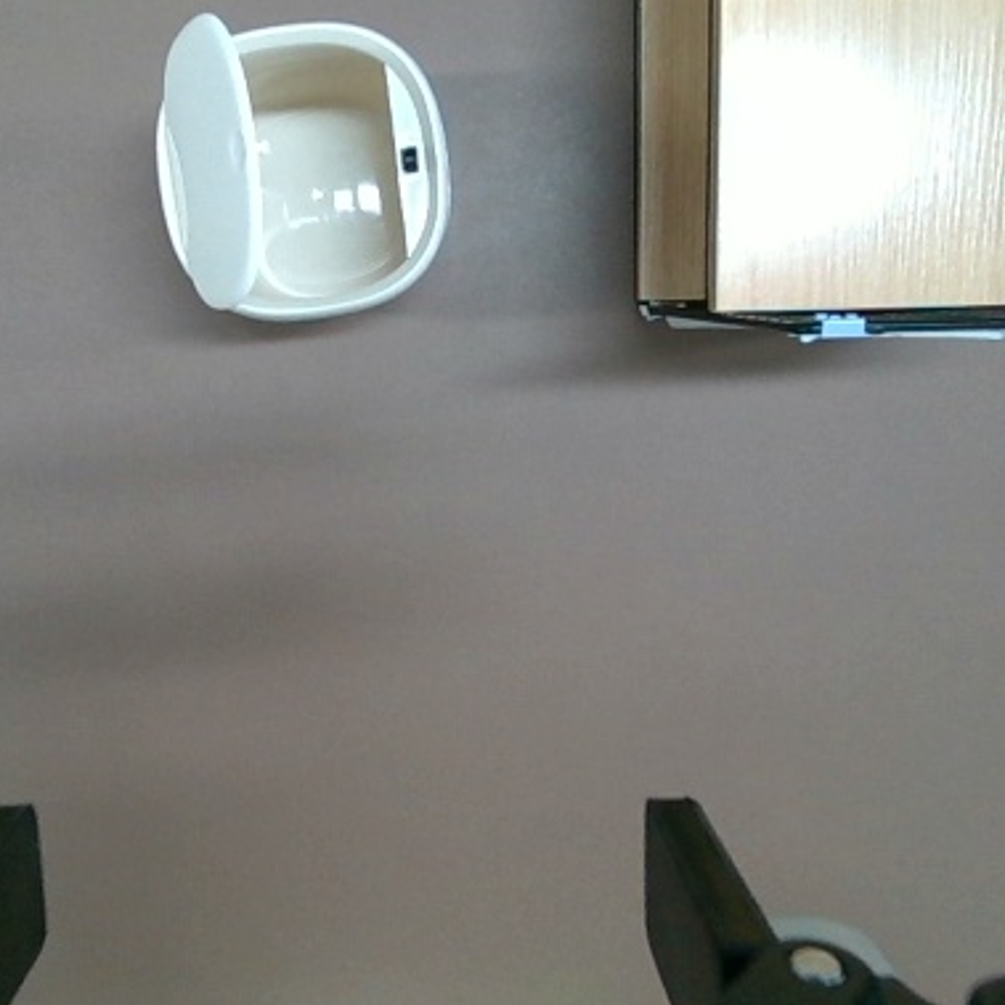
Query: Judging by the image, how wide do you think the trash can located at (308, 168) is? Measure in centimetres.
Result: For the trash can located at (308, 168), the width is 13.5 centimetres.
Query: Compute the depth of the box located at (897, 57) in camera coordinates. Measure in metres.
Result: The box located at (897, 57) has a depth from the camera of 0.434 metres.
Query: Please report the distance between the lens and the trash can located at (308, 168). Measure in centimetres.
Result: Relative to the camera, the trash can located at (308, 168) sits at a depth of 59.0 centimetres.
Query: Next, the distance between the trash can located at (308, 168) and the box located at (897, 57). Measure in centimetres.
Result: Measured point to point, the trash can located at (308, 168) and the box located at (897, 57) are 31.0 centimetres apart.
